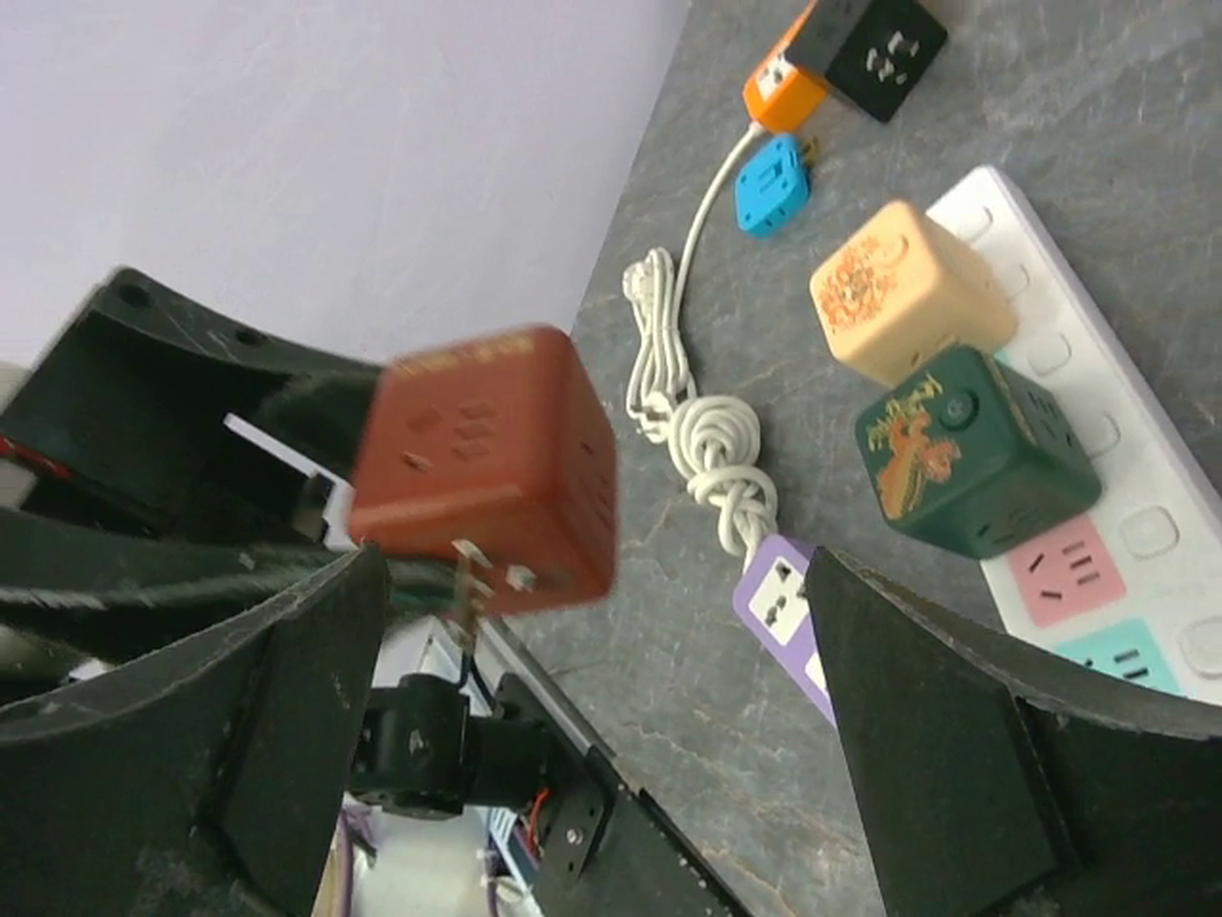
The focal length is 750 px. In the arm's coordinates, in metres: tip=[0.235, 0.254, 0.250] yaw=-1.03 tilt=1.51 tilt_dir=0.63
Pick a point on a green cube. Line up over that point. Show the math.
Green cube: pixel (978, 467)
Spot straight below the gripper: (1142, 730)
Gap right in the picture: about 0.015 m (as if seen from straight overhead; perspective puts the point's pixel left of the landing spot)
Gap up in the picture: about 0.069 m
Picture right, in the arm's axes = (cos(yaw), sin(yaw)) = (cos(-1.03), sin(-1.03)) = (0.515, -0.857)
Picture up, in the arm's axes = (-sin(yaw), cos(yaw)) = (0.857, 0.515)
Move = gap right * picture right + gap up * picture up = 0.015 * (0.515, -0.857) + 0.069 * (0.857, 0.515) = (0.067, 0.023) m
Goal = tip + move = (0.235, 0.254) + (0.067, 0.023) = (0.302, 0.277) m
Distance to move = sqrt(0.067^2 + 0.023^2) = 0.071 m
Lined up already (within 0.02 m)? 0.071 >= 0.02, so no
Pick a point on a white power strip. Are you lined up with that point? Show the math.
White power strip: pixel (1114, 591)
Spot straight below the gripper: (1142, 730)
Gap right in the picture: about 0.020 m (as if seen from straight overhead; perspective puts the point's pixel left of the landing spot)
Gap up in the picture: about 0.038 m
Picture right, in the arm's axes = (cos(yaw), sin(yaw)) = (cos(-1.03), sin(-1.03)) = (0.515, -0.857)
Picture up, in the arm's axes = (-sin(yaw), cos(yaw)) = (0.857, 0.515)
Move = gap right * picture right + gap up * picture up = 0.020 * (0.515, -0.857) + 0.038 * (0.857, 0.515) = (0.043, 0.002) m
Goal = tip + move = (0.235, 0.254) + (0.043, 0.002) = (0.278, 0.256) m
Distance to move = sqrt(0.043^2 + 0.002^2) = 0.043 m
Lined up (within 0.02 m)? 0.043 >= 0.02, so no
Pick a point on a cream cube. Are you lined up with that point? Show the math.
Cream cube: pixel (905, 291)
Spot straight below the gripper: (1142, 730)
Gap right in the picture: about 0.012 m (as if seen from straight overhead; perspective puts the point's pixel left of the landing spot)
Gap up in the picture: about 0.154 m
Picture right, in the arm's axes = (cos(yaw), sin(yaw)) = (cos(-1.03), sin(-1.03)) = (0.515, -0.857)
Picture up, in the arm's axes = (-sin(yaw), cos(yaw)) = (0.857, 0.515)
Move = gap right * picture right + gap up * picture up = 0.012 * (0.515, -0.857) + 0.154 * (0.857, 0.515) = (0.138, 0.069) m
Goal = tip + move = (0.235, 0.254) + (0.138, 0.069) = (0.373, 0.323) m
Distance to move = sqrt(0.138^2 + 0.069^2) = 0.154 m
Lined up (within 0.02 m)? 0.154 >= 0.02, so no
